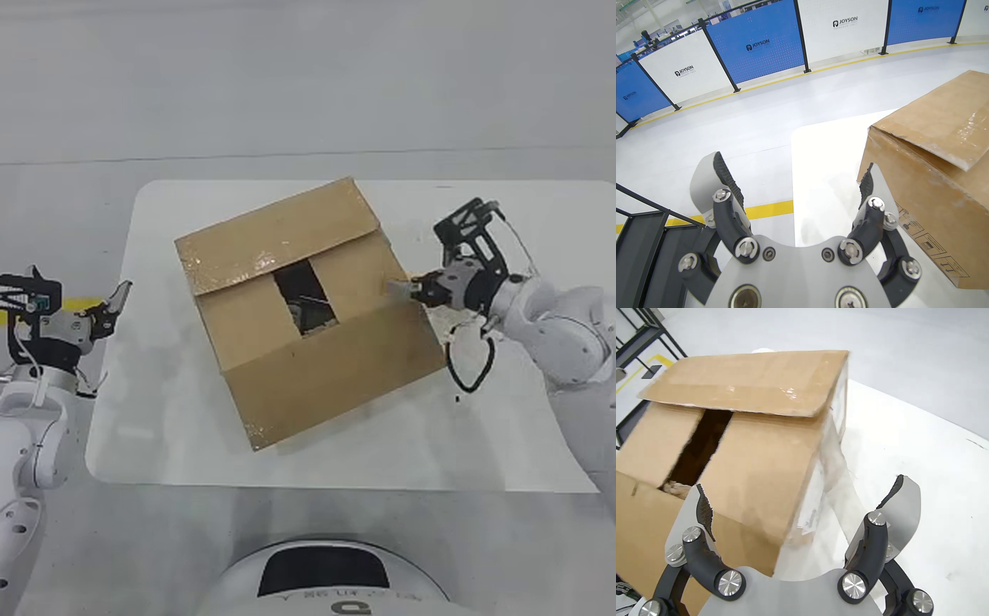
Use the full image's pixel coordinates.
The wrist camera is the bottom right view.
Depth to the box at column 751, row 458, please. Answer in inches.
7in
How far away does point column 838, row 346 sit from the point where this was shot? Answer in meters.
1.54m
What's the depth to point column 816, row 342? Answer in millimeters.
1632mm
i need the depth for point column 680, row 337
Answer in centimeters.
238cm
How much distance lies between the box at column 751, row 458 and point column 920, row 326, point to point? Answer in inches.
79in
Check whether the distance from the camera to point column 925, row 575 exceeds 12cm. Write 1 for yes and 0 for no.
1
